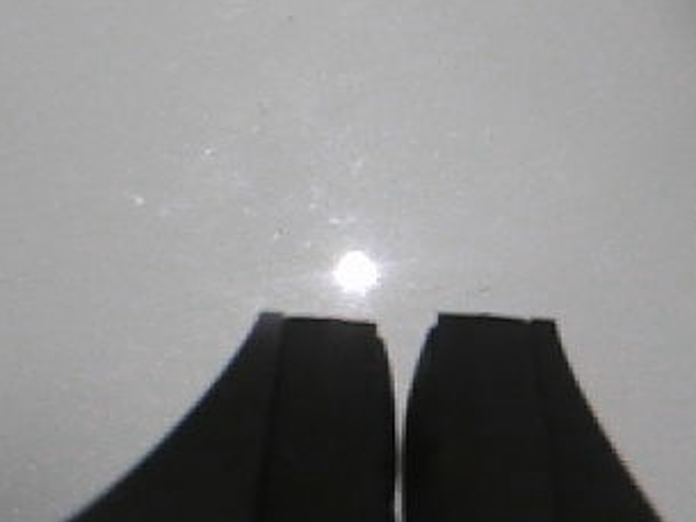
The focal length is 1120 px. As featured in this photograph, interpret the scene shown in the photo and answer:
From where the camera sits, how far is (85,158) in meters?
0.390

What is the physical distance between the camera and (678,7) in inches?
16.62

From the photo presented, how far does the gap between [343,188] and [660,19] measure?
14.5cm

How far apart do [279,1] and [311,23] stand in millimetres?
18

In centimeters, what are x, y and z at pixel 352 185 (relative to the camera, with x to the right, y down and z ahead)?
(0.2, -2.6, 38.1)

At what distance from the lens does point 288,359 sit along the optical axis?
0.108 metres

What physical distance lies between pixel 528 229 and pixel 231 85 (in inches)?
4.78

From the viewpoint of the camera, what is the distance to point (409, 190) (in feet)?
1.245

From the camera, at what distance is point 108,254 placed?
36.9 centimetres

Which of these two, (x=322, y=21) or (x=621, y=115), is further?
(x=322, y=21)

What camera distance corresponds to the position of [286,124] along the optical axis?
1.300ft

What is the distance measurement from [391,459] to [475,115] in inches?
12.31

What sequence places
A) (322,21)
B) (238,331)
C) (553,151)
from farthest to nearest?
(322,21), (553,151), (238,331)

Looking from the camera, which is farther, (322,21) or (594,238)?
(322,21)

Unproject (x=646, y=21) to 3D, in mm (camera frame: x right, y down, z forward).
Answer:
(115, -92, 419)

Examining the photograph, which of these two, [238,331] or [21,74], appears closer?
[238,331]

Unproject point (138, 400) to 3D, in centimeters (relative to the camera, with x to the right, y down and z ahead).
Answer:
(-6.2, 4.1, 34.1)

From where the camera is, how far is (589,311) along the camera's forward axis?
352mm

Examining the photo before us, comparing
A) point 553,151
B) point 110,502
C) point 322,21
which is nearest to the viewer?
point 110,502

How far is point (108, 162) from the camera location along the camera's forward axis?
0.389 m

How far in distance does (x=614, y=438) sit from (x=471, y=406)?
0.241 metres

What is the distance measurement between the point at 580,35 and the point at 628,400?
0.150 metres

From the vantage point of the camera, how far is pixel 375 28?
42.1cm
